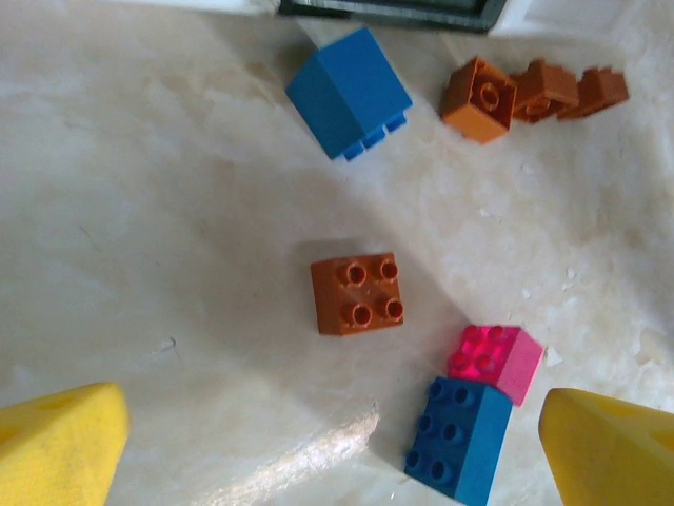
> If you swept your gaze across the photo from one side edge to the other, which edge, right or left, should you start from to reach the blue brick at column 458, row 438 as late as possible?
Left
> Which side of the orange brick at column 358, row 293 is the inner side, facing the pink brick at column 495, row 361, in the image, left or right?
Right
> Turn the photo upside down with a half-turn. Is the pink brick at column 495, row 361 then to the left or right of the orange brick at column 358, row 293?
Left
> Were the blue brick at column 458, row 438 moved across to the gripper's other side, would it appear left of the gripper in the image?
Yes
